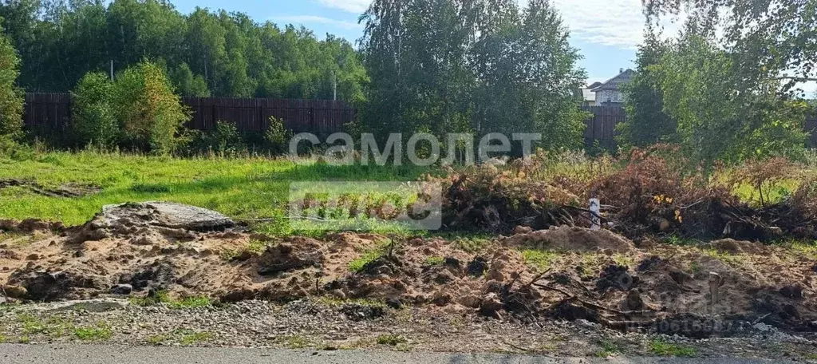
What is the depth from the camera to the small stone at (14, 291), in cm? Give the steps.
Edge pixels: (0, 292), (28, 292)
True span parallel to the image plane ≈ 25.3 cm
Apparent span = 28 − 0 = 28 px
Focal length ≈ 660 px
Distance = focal length × true span / apparent span = 660 × 25.3 / 28 = 596.4 cm
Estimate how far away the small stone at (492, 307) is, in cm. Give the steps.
Edge pixels: (492, 292), (492, 318)
True span parallel to the image plane ≈ 20.5 cm
Apparent span = 318 − 292 = 26 px
Distance = focal length × true span / apparent span = 660 × 20.5 / 26 = 520.4 cm
